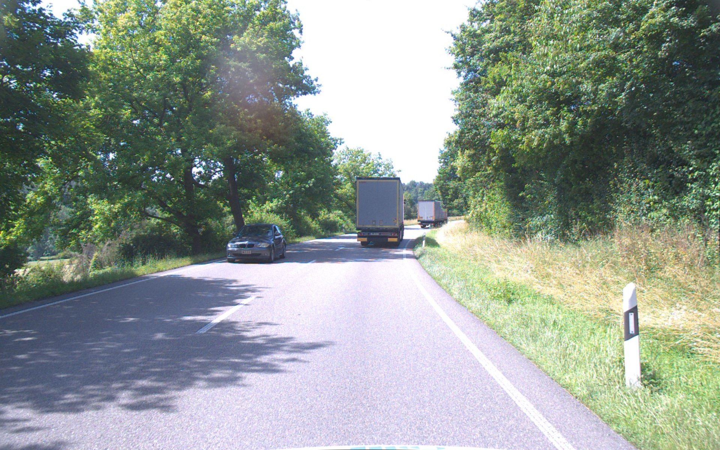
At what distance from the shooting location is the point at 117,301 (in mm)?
11714

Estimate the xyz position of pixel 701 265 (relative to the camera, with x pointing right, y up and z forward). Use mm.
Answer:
(5384, -679, 9725)

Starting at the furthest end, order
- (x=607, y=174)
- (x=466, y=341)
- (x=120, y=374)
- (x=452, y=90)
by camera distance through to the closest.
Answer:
1. (x=452, y=90)
2. (x=607, y=174)
3. (x=466, y=341)
4. (x=120, y=374)

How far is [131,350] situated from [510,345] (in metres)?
4.68

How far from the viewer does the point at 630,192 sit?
15569 mm

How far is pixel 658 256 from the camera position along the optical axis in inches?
484

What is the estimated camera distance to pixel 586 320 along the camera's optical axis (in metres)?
8.28

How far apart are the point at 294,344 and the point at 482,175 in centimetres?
3347

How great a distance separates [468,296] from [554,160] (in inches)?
378

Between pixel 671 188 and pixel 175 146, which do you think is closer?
pixel 671 188

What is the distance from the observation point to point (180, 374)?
6.19m

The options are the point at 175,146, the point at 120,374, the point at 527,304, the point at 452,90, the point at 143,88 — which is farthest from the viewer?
the point at 452,90

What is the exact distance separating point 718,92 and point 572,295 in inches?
170

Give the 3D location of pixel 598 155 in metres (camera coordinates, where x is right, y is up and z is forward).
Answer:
(6.77, 1.82, 17.60)

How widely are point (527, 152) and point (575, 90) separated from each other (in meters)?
4.16

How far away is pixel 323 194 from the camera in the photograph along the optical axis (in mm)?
55606

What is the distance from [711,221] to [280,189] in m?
44.8

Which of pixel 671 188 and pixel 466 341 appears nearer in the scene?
pixel 466 341

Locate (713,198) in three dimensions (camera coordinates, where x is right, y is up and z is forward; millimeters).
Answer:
(6584, 416, 11483)

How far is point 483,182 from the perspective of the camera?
1522 inches

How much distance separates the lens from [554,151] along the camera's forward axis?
18.8m

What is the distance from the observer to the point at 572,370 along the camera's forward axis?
6197mm

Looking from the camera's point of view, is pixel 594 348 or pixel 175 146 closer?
pixel 594 348
